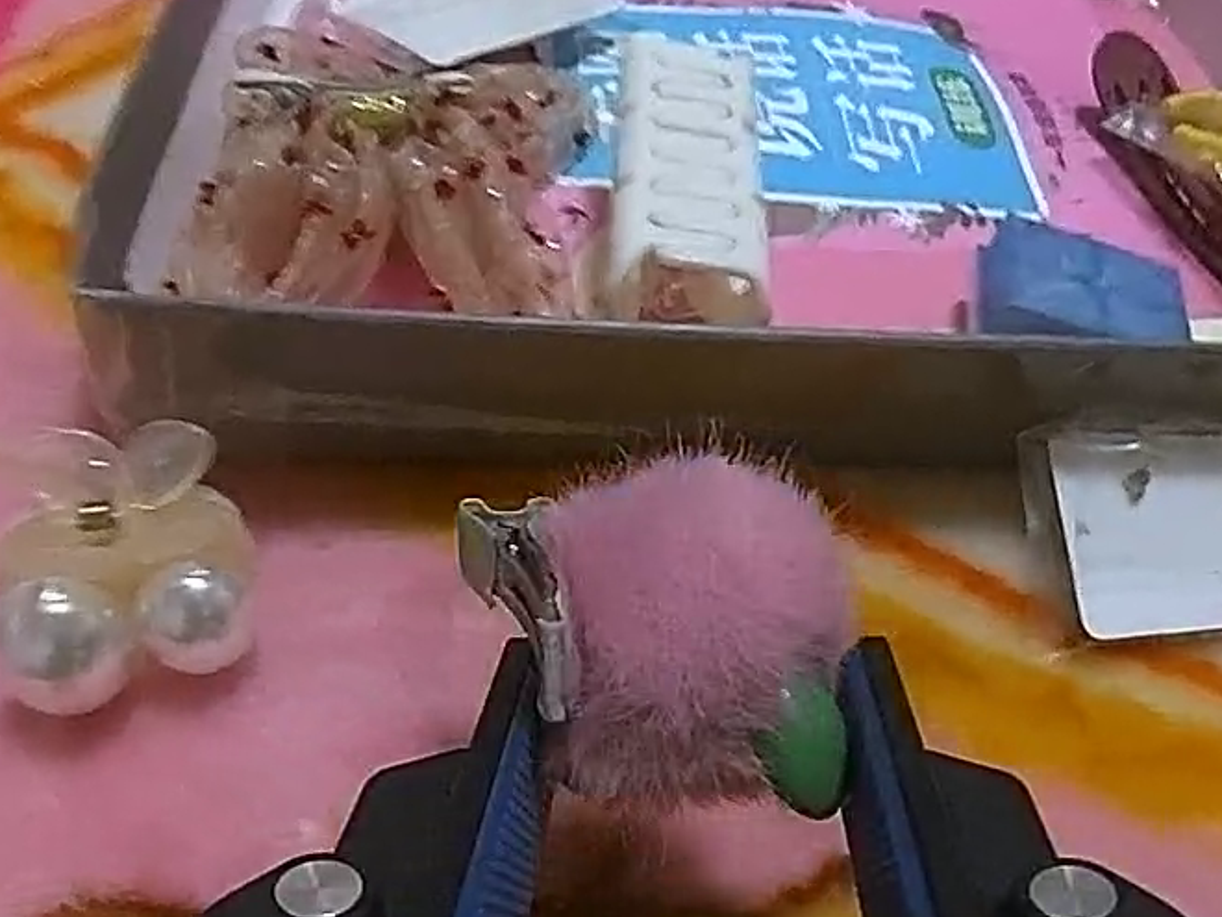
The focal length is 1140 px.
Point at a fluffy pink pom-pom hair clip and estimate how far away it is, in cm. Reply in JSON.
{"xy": [691, 615], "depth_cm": 10.1}
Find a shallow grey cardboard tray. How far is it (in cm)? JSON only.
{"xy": [800, 380], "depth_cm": 18.5}
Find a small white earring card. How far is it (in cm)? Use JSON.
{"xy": [1202, 540], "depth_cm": 20.0}
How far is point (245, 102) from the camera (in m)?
0.209
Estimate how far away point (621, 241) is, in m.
0.183
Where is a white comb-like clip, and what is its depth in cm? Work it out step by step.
Location: (691, 234)
Edges: (613, 172), (760, 189)
Size in pixels = sqrt((760 - 613)**2 + (189 - 172)**2) = 148 px
Real size ~ 2.6 cm
Distance = focal length * real size / size in pixels = 1140 * 2.6 / 148 = 20.0 cm
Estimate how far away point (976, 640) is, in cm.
18.7
